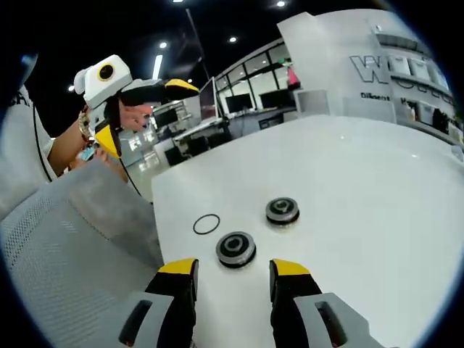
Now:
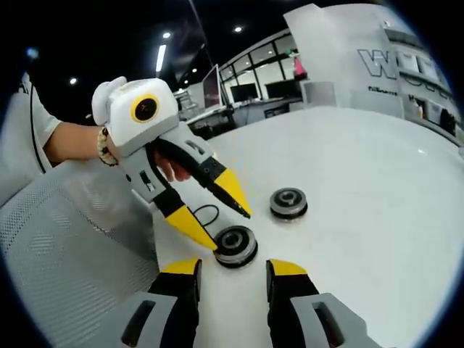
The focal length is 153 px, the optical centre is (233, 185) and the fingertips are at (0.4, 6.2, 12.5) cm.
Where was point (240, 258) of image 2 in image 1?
[241, 259]
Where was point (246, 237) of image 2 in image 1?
[246, 241]
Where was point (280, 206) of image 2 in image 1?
[275, 213]
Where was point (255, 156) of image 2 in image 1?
[251, 168]
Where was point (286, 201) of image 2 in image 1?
[280, 209]
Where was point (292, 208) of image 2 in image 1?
[286, 215]
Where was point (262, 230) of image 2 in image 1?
[259, 235]
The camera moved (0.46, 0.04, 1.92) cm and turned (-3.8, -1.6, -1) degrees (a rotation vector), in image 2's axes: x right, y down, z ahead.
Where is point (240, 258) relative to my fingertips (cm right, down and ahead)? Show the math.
Match in image 1: (241, 259)
Lens distortion: too large to triangulate
Depth by eye ≈ 11.9 cm
Right of the camera ≈ 0.6 cm
Down from the camera ≈ 6.1 cm
From the fingertips = (right, down, depth) - fingertips = (0.6, 6.1, 11.9) - (0.4, 6.2, 12.5) = (0.2, -0.1, -0.6) cm
Would closing now pinch that exact spot? yes
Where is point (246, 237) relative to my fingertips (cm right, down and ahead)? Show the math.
Match in image 1: (246, 241)
Lens distortion: small
Corrected for the turn = (246, 241) rotated by (3.8, 1.6, 1) degrees = (249, 230)
Shift in y = 230 - 237 = -7 px, too small to triangulate
Depth by eye ≈ 13.2 cm
Right of the camera ≈ 1.2 cm
Down from the camera ≈ 4.7 cm
From the fingertips = (right, down, depth) - fingertips = (1.2, 4.7, 13.2) - (0.4, 6.2, 12.5) = (0.8, -1.5, 0.7) cm
Would closing now pinch that exact spot? maybe
